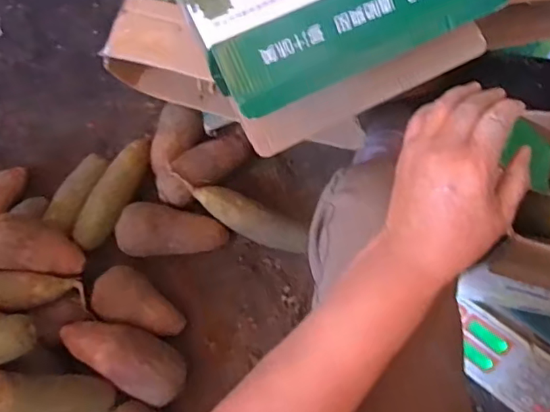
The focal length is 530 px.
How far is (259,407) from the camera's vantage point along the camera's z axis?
33.6cm

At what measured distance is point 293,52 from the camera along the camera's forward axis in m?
0.544

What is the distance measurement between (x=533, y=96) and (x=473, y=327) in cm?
44.4

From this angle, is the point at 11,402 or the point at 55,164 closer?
the point at 11,402

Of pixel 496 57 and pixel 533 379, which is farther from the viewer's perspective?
pixel 496 57

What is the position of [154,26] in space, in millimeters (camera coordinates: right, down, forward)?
(-157, -240, 676)

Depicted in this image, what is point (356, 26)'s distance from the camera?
1.803 feet

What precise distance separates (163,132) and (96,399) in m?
0.388

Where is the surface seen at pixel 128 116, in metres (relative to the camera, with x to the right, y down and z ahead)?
(-0.254, -0.163, 0.927)

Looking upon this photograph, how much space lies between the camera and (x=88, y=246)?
0.790 m

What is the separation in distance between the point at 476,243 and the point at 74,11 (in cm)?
89.6

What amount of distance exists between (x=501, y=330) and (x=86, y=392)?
55.1 centimetres

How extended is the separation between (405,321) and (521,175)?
12.7 centimetres

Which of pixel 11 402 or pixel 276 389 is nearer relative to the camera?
pixel 276 389

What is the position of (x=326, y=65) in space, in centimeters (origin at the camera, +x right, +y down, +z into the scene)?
(5.7, -15.7, 55.8)

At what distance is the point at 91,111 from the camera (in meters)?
0.934

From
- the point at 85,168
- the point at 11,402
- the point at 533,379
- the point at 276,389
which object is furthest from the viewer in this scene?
the point at 85,168

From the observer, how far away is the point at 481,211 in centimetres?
33.7

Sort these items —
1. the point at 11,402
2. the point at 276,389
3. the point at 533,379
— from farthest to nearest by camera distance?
the point at 533,379 → the point at 11,402 → the point at 276,389

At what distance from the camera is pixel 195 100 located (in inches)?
31.93

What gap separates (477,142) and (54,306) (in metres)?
0.617

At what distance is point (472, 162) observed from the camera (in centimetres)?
33.5

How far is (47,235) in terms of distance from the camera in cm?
76.4
